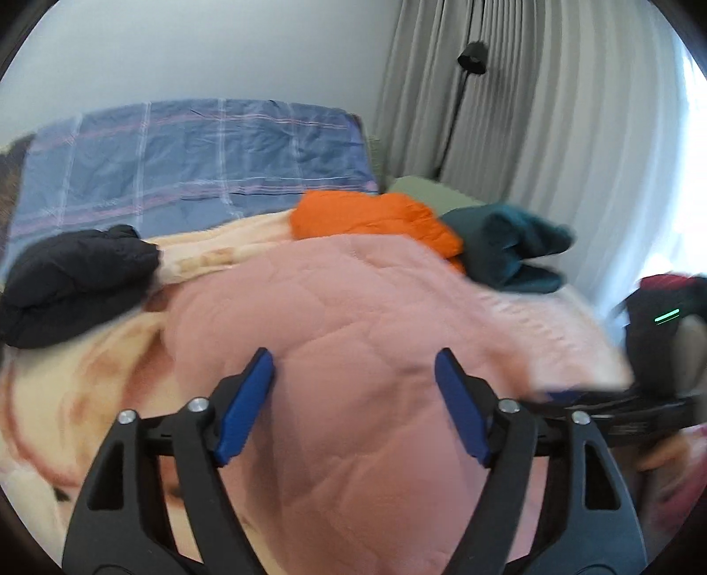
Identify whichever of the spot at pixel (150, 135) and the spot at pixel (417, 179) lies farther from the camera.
the spot at pixel (417, 179)
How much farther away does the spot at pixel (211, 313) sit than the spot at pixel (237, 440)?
8.5 cm
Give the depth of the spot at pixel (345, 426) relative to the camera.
10.0 cm
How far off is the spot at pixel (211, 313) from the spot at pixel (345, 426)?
10.9 cm
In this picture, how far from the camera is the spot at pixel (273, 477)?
9.2 cm
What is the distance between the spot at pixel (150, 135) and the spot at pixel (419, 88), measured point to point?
134.8 cm
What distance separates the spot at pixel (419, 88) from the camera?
121.6 cm
